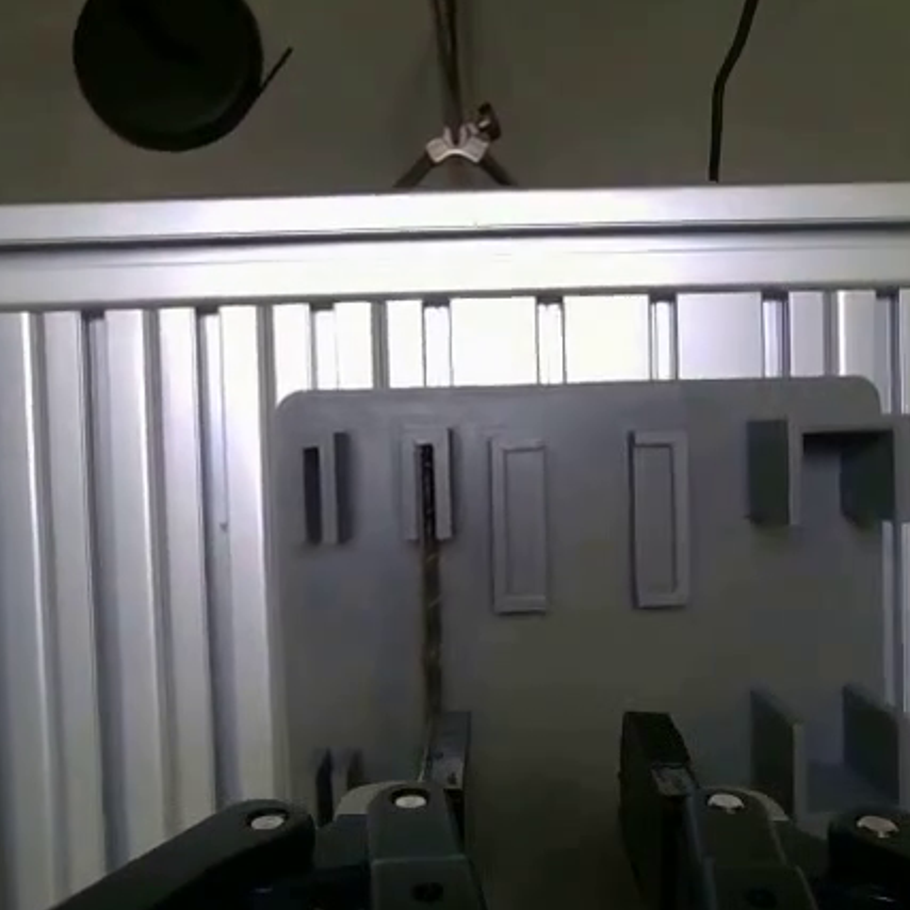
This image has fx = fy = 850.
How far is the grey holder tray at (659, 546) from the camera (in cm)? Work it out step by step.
True size: about 20.8 cm
Edge pixels: (277, 681), (880, 667)
Size in pixels = sqrt((880 - 277)^2 + (681 - 667)^2) = 603 px
Depth = focal length * true size / size in pixels = 850 * 20.8 / 603 = 29.3 cm
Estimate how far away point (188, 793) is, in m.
0.295
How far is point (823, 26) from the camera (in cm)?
104.9
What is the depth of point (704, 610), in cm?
28.8
